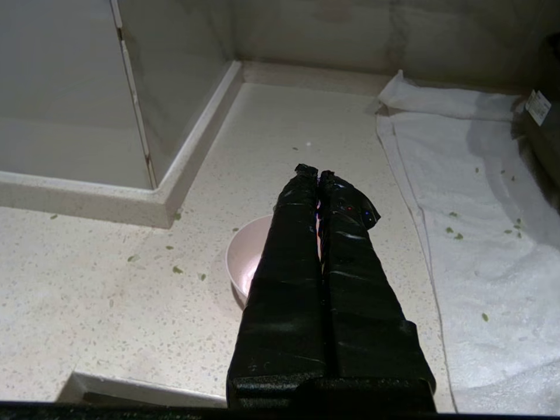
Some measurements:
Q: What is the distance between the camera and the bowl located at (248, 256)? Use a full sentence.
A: The depth of the bowl located at (248, 256) is 15.6 inches.
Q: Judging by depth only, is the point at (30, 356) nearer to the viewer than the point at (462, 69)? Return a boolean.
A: true
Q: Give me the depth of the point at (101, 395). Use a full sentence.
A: In camera coordinates, the point at (101, 395) has a depth of 12.8 inches.
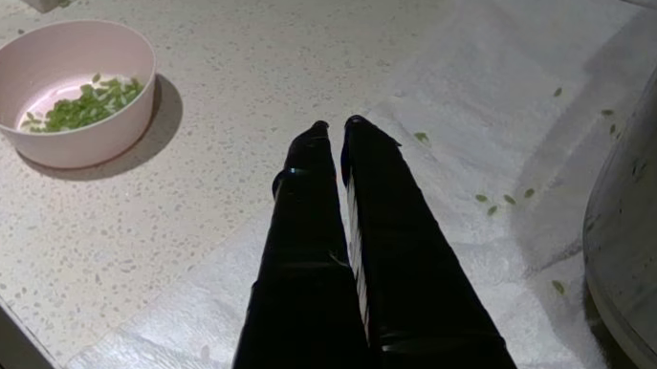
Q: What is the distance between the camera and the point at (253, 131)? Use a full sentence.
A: The depth of the point at (253, 131) is 17.1 inches.
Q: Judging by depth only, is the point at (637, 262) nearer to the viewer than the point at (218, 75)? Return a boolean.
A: true
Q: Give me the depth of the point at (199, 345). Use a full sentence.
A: In camera coordinates, the point at (199, 345) has a depth of 12.7 inches.
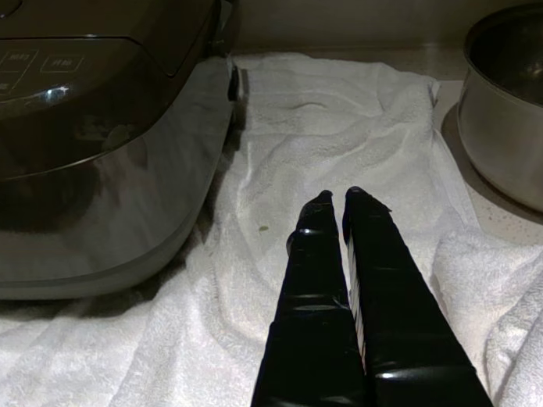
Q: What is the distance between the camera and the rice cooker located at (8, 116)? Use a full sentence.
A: The depth of the rice cooker located at (8, 116) is 11.0 inches.
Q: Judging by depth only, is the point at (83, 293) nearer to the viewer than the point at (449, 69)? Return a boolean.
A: true
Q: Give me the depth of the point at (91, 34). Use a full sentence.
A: In camera coordinates, the point at (91, 34) has a depth of 12.5 inches.
